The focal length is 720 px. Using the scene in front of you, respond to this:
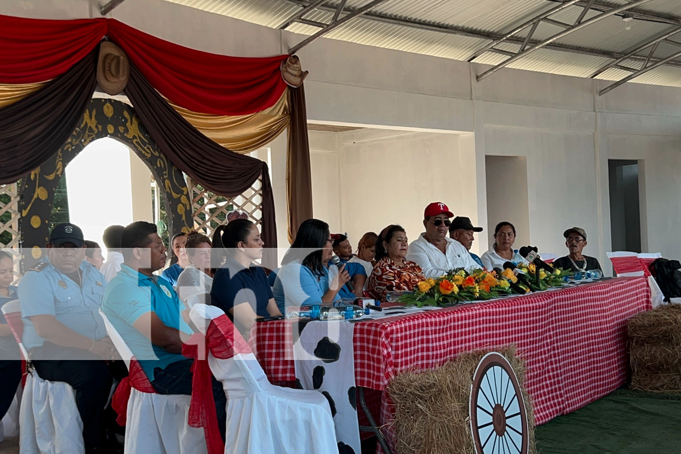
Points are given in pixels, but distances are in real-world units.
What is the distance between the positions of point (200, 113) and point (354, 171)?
513 cm

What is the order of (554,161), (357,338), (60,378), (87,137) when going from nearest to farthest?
(357,338) → (60,378) → (87,137) → (554,161)

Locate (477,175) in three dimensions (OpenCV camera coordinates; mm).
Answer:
(1735, -645, 9078)

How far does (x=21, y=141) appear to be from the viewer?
4.91m

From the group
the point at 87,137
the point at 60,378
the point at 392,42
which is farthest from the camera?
the point at 392,42

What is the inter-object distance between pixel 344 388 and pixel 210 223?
408 centimetres

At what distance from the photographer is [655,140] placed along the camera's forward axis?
458 inches

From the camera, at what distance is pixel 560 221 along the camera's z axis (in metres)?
10.2

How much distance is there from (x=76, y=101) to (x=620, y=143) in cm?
857

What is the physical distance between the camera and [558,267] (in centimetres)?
488

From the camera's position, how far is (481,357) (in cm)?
282

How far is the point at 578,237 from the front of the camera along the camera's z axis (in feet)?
18.6

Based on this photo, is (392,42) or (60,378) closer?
(60,378)

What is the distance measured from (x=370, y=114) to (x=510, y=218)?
3.43 m

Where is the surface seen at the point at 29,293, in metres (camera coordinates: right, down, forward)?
(-1.48, 0.32, 3.41)

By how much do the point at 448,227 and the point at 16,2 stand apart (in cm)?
341

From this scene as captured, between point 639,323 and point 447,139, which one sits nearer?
point 639,323

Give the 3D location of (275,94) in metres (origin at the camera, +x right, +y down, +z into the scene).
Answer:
(-0.60, -1.24, 6.69)

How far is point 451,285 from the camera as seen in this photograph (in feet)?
11.0

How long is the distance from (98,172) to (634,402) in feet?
23.4

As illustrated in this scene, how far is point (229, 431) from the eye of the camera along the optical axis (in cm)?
258

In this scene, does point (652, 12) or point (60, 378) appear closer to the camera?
point (60, 378)

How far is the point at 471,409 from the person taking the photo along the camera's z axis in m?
2.62
